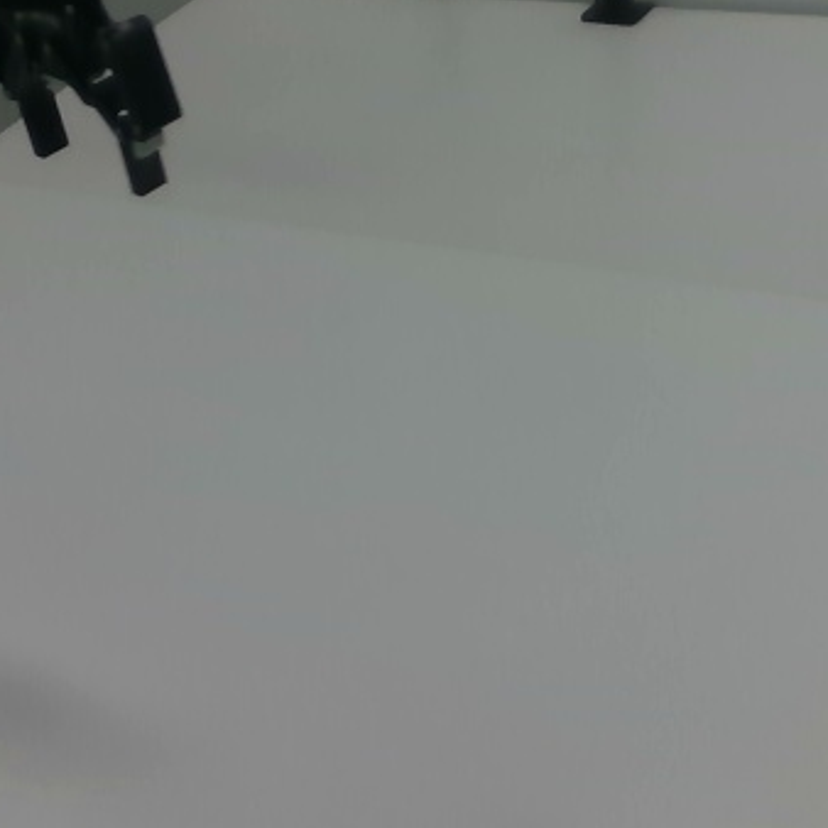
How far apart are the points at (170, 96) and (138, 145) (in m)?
0.036
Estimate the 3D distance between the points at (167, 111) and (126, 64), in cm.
3.7
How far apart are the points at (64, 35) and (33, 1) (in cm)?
3.1
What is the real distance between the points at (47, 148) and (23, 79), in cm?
5.4
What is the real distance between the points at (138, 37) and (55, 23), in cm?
5.3
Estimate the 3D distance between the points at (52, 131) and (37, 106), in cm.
1.9
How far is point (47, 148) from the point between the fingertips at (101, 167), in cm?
4.4
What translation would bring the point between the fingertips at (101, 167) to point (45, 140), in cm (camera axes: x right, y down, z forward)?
-3.7, -1.8, 1.8
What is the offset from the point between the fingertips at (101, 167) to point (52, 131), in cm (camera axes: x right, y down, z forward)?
-3.3, -2.4, 2.0
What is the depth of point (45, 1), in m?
0.766
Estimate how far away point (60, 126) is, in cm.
88.8
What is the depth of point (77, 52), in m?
0.792
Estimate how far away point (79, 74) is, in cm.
79.4
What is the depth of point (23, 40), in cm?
80.8
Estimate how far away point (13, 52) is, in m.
0.825
